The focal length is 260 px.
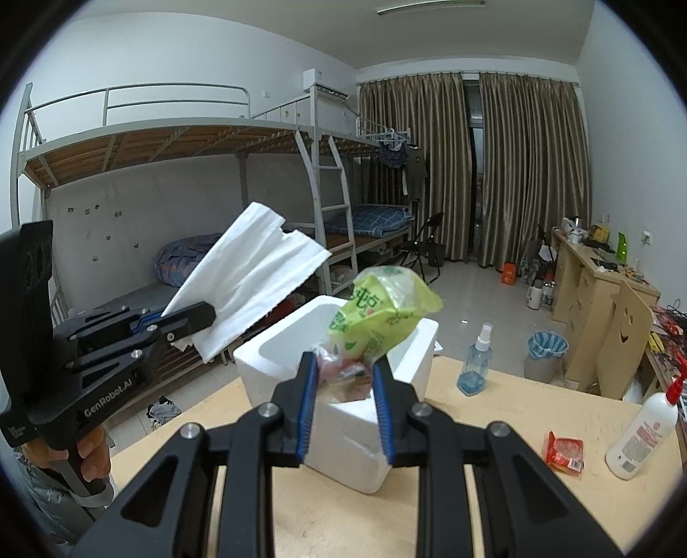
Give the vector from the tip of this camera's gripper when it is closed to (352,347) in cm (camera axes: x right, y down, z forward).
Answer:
(0.2, -1.3, -1.7)

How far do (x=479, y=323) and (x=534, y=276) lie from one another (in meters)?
1.221

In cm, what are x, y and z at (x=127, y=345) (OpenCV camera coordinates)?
(-12.1, 3.0, 10.8)

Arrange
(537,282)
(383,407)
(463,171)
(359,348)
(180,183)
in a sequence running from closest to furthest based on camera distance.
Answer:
(383,407) < (359,348) < (180,183) < (537,282) < (463,171)

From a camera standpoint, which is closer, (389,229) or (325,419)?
(325,419)

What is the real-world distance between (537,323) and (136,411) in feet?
10.003

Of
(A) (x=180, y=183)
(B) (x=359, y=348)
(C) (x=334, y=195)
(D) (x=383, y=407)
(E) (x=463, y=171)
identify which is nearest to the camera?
(D) (x=383, y=407)

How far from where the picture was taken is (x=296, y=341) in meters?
0.327

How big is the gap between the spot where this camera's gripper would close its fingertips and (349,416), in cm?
8.7

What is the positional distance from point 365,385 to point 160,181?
2.352m

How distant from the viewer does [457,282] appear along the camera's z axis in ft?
9.090

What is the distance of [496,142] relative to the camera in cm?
249.4

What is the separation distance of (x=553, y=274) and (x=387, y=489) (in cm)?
282.5

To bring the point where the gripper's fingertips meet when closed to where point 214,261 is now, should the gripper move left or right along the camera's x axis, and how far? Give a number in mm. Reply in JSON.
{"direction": "left", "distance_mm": 90}

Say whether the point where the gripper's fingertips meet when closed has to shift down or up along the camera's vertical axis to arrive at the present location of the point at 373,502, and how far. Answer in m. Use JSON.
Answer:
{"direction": "down", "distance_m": 0.210}

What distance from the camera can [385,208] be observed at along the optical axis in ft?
11.276

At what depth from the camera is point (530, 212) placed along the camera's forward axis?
100.02 inches

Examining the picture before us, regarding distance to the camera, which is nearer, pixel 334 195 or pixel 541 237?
pixel 541 237

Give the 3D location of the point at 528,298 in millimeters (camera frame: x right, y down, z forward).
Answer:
(1838, 62, 2163)

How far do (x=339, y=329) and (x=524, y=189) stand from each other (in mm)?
3509

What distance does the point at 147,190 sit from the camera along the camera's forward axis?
1.564 metres

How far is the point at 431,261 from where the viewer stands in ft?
10.223

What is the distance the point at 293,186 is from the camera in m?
2.853

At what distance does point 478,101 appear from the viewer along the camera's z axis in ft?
8.117

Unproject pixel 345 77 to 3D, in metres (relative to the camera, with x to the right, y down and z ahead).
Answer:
(0.016, -3.231, 2.987)

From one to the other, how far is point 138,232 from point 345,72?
356.6 centimetres

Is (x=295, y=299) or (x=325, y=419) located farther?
(x=295, y=299)
